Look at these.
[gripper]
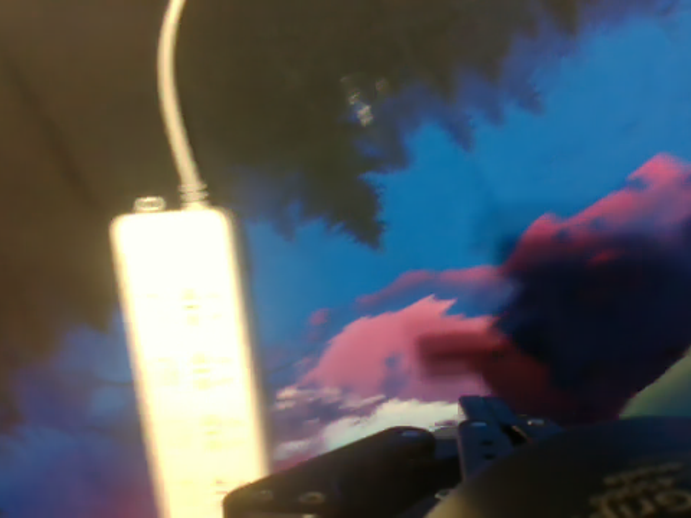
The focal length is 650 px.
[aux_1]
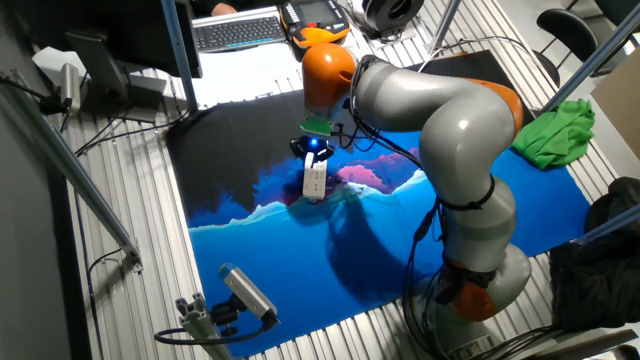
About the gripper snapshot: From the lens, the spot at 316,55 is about 41cm away.
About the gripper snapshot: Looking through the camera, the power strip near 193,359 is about 42cm away.
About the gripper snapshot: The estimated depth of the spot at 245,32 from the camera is 41cm.
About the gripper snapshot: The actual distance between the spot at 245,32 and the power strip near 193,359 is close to 21cm.
